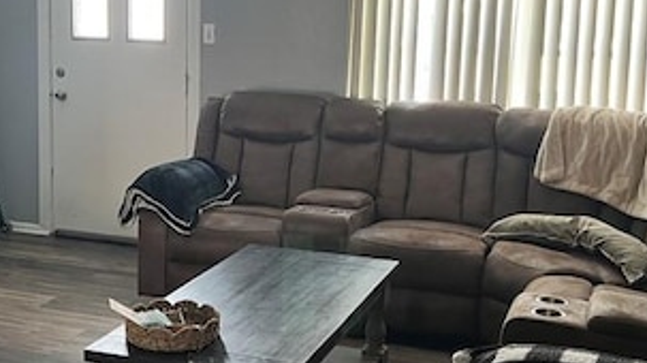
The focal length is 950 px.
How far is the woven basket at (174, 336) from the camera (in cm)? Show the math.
Opposite edges: (124, 325), (220, 327)
Physical span ≈ 28.6 cm
Span in the image = √((220 − 124)² + (327 − 325)²) = 96 px
Depth = focal length × physical span / span in the image = 950 × 28.6 / 96 = 283.0 cm
